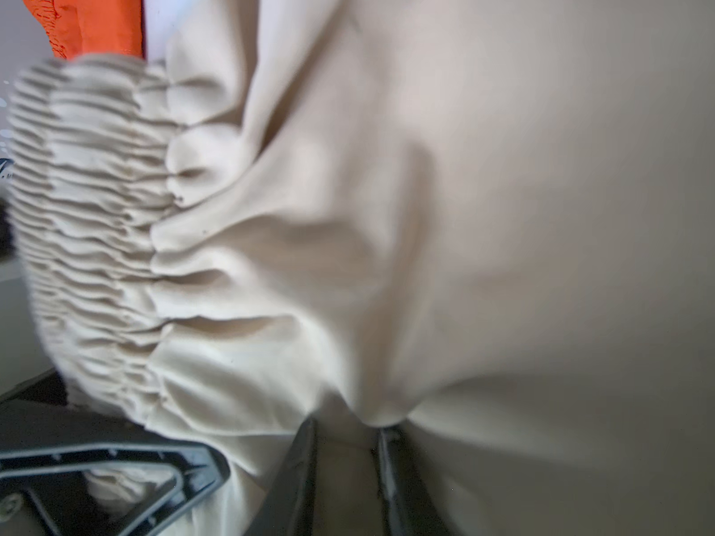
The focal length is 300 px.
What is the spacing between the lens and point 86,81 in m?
0.084

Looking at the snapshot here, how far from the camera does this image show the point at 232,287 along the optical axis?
87 mm

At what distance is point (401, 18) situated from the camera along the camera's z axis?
0.220ft

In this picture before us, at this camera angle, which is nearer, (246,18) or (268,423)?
(246,18)

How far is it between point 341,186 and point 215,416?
8.3 centimetres

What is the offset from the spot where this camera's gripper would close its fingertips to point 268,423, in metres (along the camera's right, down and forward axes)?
(-0.025, -0.001, 0.005)

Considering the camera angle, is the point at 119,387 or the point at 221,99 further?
the point at 119,387

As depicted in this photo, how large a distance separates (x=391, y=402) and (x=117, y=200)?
0.098 metres

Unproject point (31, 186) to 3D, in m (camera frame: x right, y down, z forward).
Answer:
(-0.099, -0.023, 0.087)

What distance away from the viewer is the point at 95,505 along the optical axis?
0.112 metres

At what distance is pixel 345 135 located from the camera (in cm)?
7.4

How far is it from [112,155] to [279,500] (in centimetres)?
9.7

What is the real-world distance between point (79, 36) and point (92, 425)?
1.196 ft

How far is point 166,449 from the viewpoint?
0.323 ft

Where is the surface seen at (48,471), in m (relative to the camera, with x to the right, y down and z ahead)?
(-0.099, 0.061, 0.094)

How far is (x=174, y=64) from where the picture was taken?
0.081m

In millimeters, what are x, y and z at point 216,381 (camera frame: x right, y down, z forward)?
(-47, 35, 100)

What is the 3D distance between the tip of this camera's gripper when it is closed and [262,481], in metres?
0.034

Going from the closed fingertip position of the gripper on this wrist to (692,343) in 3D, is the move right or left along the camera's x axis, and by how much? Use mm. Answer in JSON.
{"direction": "right", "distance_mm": 63}

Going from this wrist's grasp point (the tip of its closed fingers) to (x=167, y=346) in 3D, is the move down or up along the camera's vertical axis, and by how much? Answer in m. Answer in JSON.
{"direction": "up", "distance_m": 0.025}

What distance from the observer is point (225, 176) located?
8.2 centimetres

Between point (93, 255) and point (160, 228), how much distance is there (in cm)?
2.4

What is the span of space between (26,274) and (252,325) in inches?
2.89

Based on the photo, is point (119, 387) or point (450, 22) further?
point (119, 387)

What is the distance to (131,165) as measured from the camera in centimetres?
8.6
